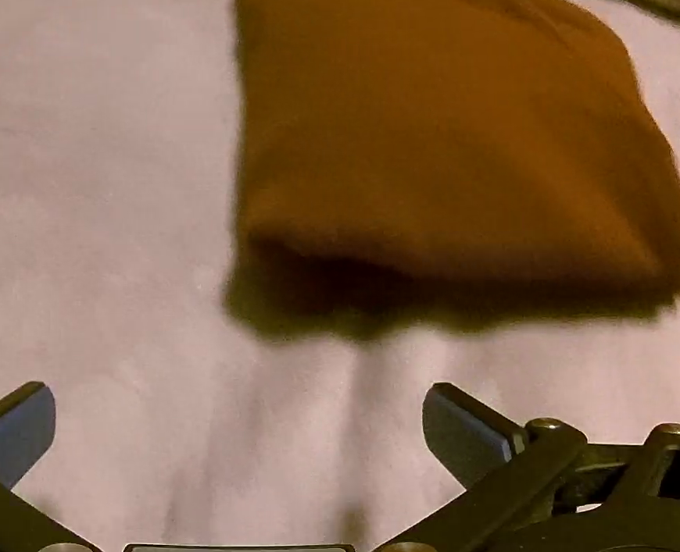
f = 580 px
What's the distance between the rust-brown garment at (445, 138) and the spot at (383, 238)? Roughly is fine. Reply in plain English. Measured in 3D, the distance from the rust-brown garment at (445, 138) to the spot at (383, 238) is 0.05 metres.
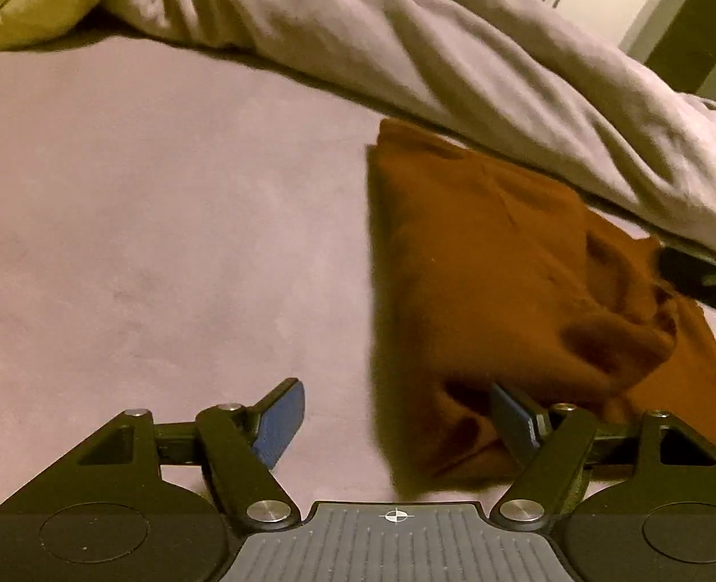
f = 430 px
What's the distance between the purple bed sheet at (136, 226) and the spot at (218, 223)? Roughly is fine. Reply in plain English. Measured in 3D, the distance from the purple bed sheet at (136, 226) to the spot at (218, 223) is 0.05 metres.
